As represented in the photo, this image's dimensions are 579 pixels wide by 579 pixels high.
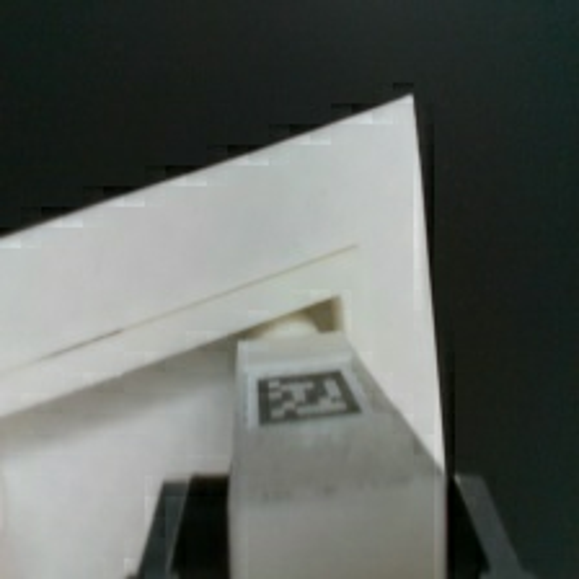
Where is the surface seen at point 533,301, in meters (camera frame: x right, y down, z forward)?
(0.092, 0.003, 0.158)

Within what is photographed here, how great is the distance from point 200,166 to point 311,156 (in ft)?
0.149

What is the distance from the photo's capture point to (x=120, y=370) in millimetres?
116

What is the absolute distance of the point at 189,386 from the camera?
0.147 metres

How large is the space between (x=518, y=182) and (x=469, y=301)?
0.030 m

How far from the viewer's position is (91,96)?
13.6 centimetres

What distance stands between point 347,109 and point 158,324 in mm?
76

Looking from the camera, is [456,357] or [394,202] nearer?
[394,202]

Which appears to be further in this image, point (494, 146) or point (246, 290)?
point (494, 146)

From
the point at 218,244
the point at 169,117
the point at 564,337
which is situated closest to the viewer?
the point at 218,244

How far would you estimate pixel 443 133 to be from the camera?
0.487 feet

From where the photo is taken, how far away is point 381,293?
121 millimetres

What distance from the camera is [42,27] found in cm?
13.2

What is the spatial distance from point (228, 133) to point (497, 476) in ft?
0.420

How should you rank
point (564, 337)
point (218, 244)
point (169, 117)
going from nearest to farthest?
point (218, 244), point (169, 117), point (564, 337)

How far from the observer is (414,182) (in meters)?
0.119

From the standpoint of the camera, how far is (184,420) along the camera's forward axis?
0.148 metres

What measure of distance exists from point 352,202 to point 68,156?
0.095 m

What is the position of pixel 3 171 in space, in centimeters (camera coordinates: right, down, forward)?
(-9.6, -2.1, 13.5)

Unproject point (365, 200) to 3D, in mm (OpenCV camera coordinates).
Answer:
(21, -14, 118)

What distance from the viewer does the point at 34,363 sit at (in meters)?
0.114

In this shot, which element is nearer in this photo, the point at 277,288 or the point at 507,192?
the point at 277,288
